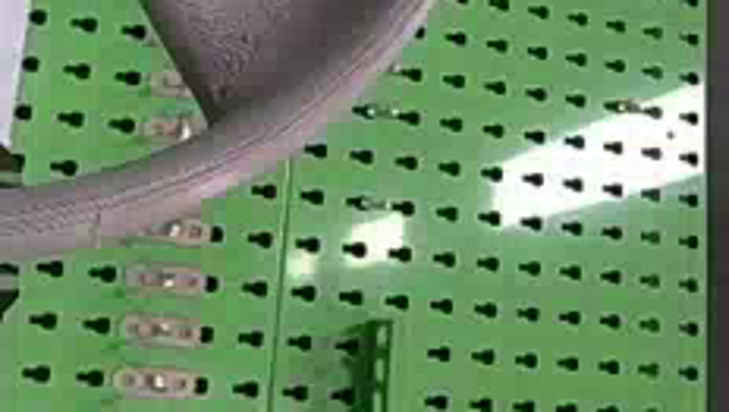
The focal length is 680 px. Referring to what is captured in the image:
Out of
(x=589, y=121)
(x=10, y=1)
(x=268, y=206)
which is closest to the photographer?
(x=10, y=1)

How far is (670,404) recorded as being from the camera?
782mm

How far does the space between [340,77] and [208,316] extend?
53.8 cm

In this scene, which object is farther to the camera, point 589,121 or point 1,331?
point 589,121

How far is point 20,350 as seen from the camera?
1.970 ft

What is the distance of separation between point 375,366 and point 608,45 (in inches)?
18.56

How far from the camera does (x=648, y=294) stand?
79.6 cm

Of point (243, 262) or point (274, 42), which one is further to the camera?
point (243, 262)

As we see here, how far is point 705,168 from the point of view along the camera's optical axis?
0.84m

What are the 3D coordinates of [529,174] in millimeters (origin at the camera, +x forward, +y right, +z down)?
(781, 180, -34)

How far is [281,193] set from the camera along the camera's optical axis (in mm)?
695

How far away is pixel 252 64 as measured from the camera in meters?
0.16

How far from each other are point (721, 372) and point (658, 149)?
11.78 inches

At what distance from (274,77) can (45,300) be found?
547 mm

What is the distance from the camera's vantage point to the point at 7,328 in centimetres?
60.2

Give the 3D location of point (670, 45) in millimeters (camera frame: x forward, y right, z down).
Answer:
(858, 363, -191)

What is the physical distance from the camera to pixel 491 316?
0.75 meters

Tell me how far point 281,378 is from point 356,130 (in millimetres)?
270

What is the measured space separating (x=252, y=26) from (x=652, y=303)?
2.420 feet

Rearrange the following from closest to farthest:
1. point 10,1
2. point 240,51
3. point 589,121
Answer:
1. point 240,51
2. point 10,1
3. point 589,121

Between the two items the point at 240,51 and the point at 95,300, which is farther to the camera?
the point at 95,300

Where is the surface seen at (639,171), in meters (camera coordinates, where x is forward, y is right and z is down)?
(0.818, 0.313, -0.039)

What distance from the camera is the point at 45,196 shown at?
4.86 inches
